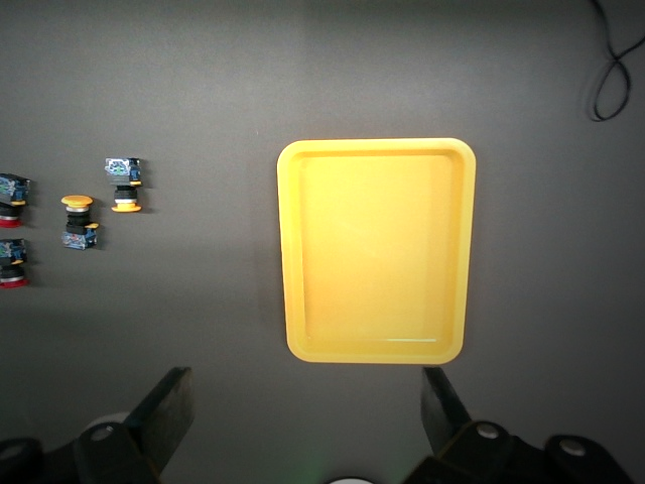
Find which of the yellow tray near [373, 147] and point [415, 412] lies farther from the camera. Point [415, 412].
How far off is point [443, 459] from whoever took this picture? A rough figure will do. 4 inches.
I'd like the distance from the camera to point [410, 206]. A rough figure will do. 22 inches.
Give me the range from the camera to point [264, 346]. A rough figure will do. 25 inches.
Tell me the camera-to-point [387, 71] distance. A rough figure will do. 20 inches.
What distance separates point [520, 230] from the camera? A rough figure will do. 22 inches.
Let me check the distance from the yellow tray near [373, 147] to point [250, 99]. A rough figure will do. 7 inches.
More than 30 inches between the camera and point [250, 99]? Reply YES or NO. NO.
